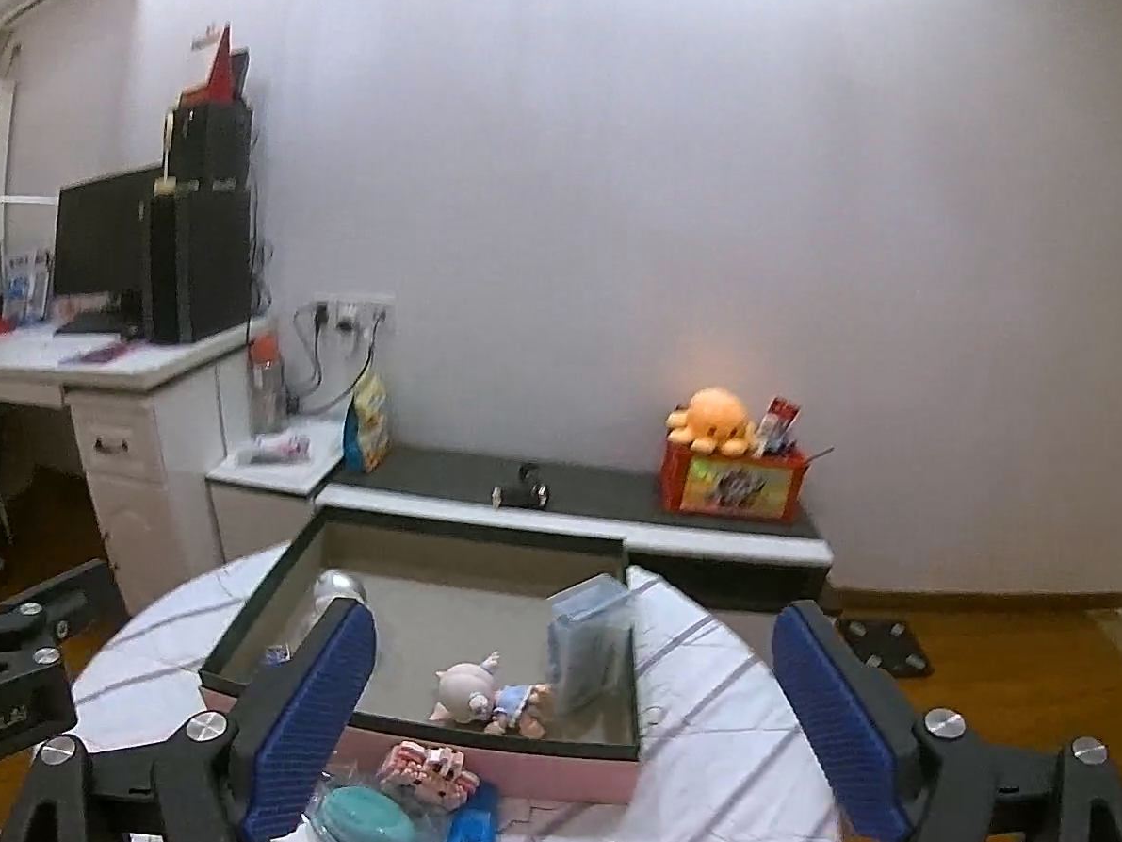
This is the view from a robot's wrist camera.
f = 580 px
To crop the small pink toy at (x=438, y=775) out of the photo while keeping the orange plush at (x=715, y=422), which edge should you trim from: bottom or top? bottom
If the small pink toy at (x=438, y=775) and the orange plush at (x=715, y=422) were each laid flat in a case, which would need the shorter case, the orange plush at (x=715, y=422) or the small pink toy at (x=438, y=775)? the small pink toy
A person facing toward the camera: which side of the figurine at (x=469, y=686) is the orange plush at (x=715, y=422) on for them, left or right? left
Using the usual image convention with the origin at the top-left corner, which has a smaller row index: the figurine at (x=469, y=686) or the orange plush at (x=715, y=422)? the orange plush
Which horizontal direction in the image must a gripper holding the orange plush at (x=715, y=422) go to deliver it to the small pink toy at (x=438, y=775), right or left? left
